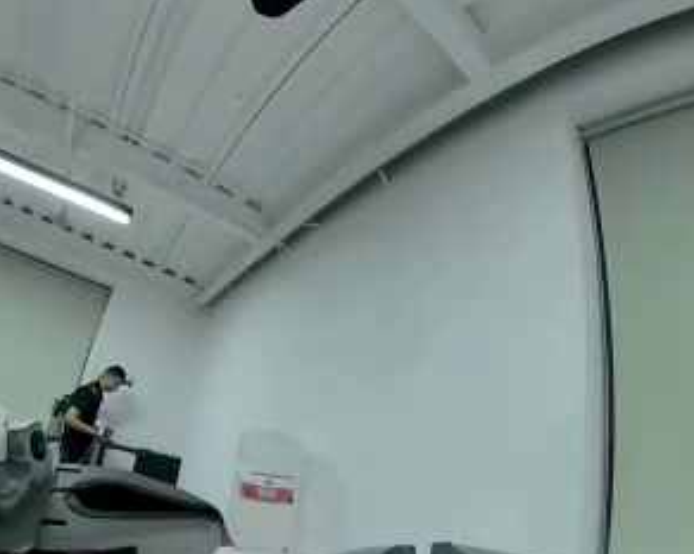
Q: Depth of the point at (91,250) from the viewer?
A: 3522mm
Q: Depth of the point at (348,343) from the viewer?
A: 1509mm
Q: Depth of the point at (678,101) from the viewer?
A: 920mm
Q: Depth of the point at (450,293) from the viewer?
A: 1169mm
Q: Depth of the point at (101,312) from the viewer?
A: 3501mm
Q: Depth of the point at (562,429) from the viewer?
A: 669mm
